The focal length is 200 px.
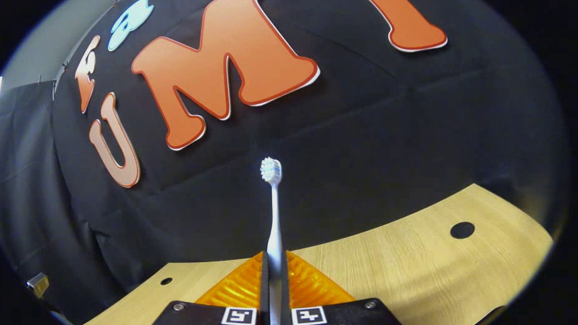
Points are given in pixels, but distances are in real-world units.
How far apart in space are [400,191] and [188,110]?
1.612 ft

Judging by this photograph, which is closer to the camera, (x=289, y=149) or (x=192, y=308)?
(x=192, y=308)

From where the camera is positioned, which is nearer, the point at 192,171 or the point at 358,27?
the point at 358,27

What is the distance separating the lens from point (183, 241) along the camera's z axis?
0.555m

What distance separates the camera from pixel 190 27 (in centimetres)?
30.0

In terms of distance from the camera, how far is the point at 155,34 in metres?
0.311

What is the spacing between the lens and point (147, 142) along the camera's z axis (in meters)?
0.425

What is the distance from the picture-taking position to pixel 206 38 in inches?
12.08

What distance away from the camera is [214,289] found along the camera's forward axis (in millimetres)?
80

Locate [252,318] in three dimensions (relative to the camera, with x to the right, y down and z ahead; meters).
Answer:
(-0.013, 0.070, 0.055)

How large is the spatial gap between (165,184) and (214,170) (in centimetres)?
18.5

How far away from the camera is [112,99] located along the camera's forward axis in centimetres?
38.9

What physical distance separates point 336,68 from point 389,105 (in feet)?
0.391

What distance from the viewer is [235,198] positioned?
443 mm

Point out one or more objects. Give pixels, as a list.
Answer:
- toothbrush (272,219)

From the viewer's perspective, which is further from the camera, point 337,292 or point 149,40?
point 149,40

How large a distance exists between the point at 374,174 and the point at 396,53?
0.270m

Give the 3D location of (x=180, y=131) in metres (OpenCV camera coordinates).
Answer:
(-0.242, -0.081, 0.395)
